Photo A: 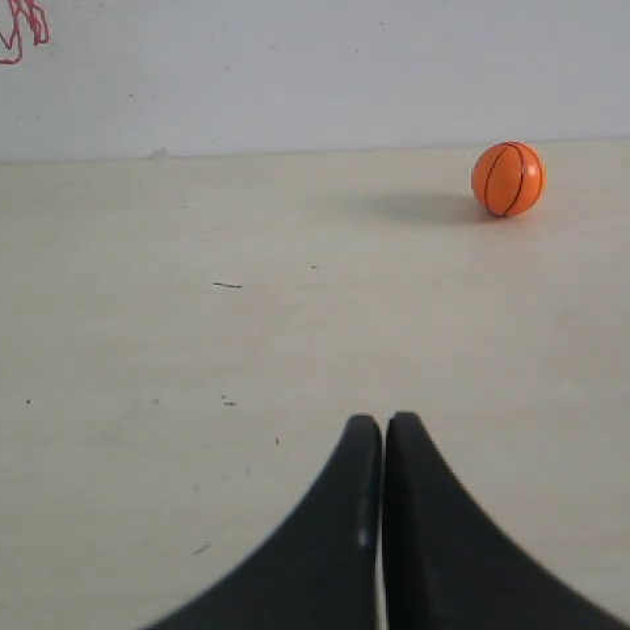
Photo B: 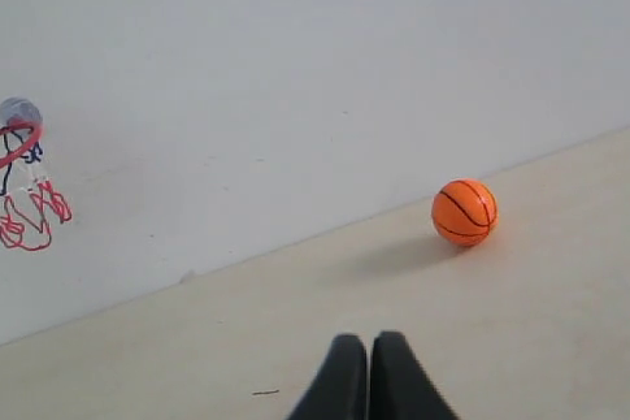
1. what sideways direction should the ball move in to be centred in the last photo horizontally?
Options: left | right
left
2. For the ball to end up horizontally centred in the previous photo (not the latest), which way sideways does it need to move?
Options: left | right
left
